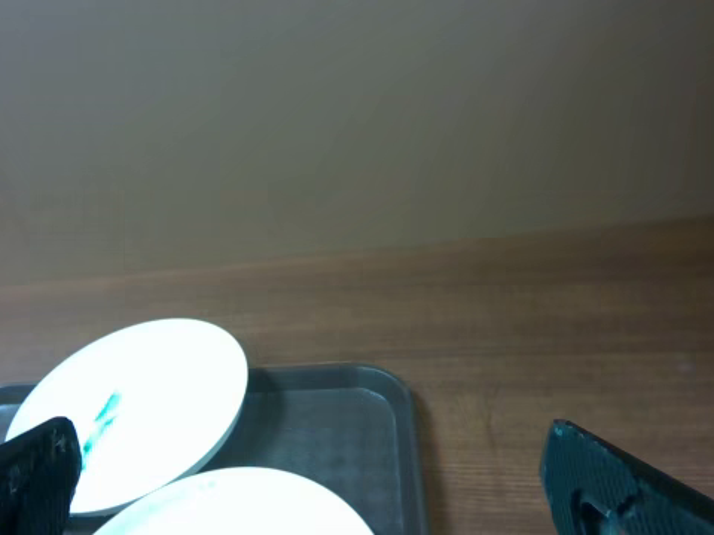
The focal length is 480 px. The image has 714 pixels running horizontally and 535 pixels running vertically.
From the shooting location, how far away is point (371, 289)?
0.537 metres

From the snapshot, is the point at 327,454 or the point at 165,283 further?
the point at 165,283

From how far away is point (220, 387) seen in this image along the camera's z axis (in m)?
0.368

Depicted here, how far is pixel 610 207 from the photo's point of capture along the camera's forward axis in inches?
23.92

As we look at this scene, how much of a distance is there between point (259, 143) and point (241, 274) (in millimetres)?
165

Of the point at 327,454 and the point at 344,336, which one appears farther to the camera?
the point at 344,336

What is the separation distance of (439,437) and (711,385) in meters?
0.196

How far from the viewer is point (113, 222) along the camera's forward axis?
0.619m

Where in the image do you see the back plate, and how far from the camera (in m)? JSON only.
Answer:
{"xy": [143, 409], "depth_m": 0.371}

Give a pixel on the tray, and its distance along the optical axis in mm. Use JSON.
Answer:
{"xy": [359, 416], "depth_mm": 360}

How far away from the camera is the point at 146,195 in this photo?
60.2cm

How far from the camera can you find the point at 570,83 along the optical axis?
544 mm

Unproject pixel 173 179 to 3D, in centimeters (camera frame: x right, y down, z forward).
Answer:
(-23.3, -11.2, 59.1)

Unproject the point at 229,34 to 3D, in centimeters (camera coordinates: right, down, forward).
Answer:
(-14.0, -25.6, 51.6)

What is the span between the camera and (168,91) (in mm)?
543

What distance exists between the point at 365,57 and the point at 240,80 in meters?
0.143

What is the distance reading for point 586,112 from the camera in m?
0.558

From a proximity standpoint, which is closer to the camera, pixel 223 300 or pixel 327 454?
pixel 327 454

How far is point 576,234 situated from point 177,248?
50.8cm
